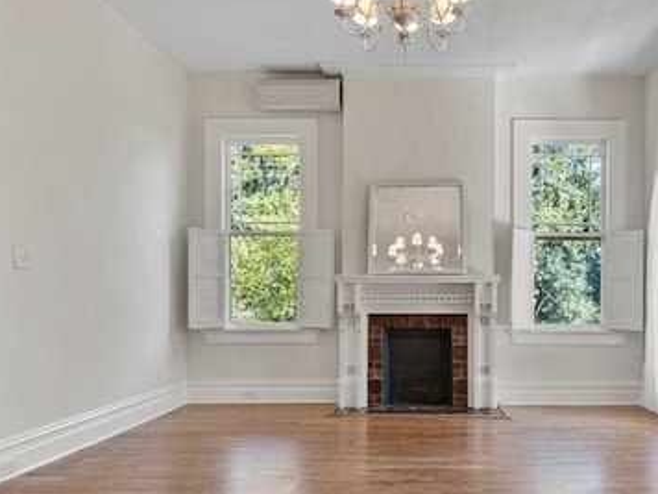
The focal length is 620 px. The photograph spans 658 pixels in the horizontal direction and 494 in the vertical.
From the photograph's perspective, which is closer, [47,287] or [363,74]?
[47,287]

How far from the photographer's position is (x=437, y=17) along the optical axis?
130 inches

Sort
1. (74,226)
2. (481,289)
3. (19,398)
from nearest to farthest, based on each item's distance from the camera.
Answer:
1. (19,398)
2. (74,226)
3. (481,289)

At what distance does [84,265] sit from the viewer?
14.2ft

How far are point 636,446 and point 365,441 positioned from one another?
5.82 ft

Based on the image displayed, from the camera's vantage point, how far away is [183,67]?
602 centimetres

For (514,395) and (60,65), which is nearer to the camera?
(60,65)

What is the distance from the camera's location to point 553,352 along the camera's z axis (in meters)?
5.48

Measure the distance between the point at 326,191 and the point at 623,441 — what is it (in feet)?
11.2

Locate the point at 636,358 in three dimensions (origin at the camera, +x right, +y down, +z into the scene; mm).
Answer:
(2834, 1016, 5329)

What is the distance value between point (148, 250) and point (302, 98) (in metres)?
1.90

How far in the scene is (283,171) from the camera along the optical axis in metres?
6.10

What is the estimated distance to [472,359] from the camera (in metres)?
5.37

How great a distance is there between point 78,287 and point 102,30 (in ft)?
5.87

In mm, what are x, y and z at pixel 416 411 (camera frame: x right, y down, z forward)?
(757, 1416, 5201)

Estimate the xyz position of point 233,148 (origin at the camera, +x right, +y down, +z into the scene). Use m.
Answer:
(-0.87, -0.91, 6.20)

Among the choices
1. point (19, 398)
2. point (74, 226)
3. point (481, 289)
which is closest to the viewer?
point (19, 398)

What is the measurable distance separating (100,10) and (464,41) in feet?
8.62

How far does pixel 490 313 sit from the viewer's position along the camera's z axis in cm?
534

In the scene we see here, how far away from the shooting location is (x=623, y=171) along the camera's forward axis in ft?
18.1

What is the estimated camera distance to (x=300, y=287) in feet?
19.0

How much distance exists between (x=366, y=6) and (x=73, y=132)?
2091 millimetres

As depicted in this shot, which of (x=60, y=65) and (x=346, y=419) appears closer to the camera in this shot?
(x=60, y=65)
